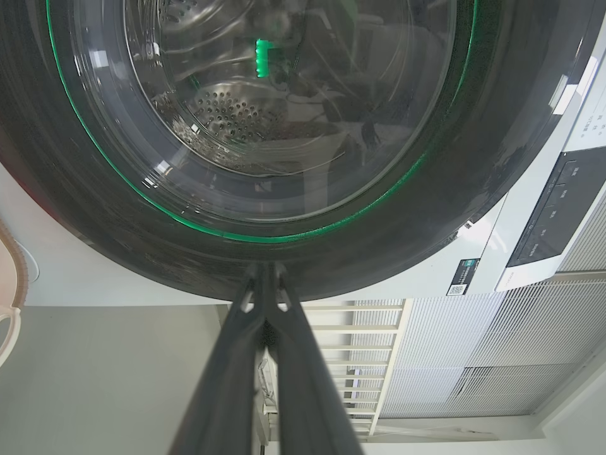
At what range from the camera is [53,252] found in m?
0.34

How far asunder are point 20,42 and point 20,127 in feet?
0.21

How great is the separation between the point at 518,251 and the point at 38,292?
622 mm

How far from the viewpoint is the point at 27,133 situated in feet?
0.73

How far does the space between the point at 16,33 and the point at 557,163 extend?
48.8 centimetres

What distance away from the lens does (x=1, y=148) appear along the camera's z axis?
225 millimetres

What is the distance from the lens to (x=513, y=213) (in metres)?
0.36

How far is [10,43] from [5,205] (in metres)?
0.19

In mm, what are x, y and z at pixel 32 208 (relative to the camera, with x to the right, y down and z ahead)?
(-298, -21, 303)

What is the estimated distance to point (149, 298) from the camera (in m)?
0.40

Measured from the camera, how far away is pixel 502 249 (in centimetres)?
38.9

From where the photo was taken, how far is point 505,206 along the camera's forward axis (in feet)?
1.13

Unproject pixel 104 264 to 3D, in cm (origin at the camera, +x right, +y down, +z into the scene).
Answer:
(-24.6, 4.7, 35.7)

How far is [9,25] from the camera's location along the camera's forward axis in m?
0.18

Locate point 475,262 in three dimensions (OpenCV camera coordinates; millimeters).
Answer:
(208, 42, 397)

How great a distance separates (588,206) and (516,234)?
88mm

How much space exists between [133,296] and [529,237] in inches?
19.61

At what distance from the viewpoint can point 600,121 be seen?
0.31 meters
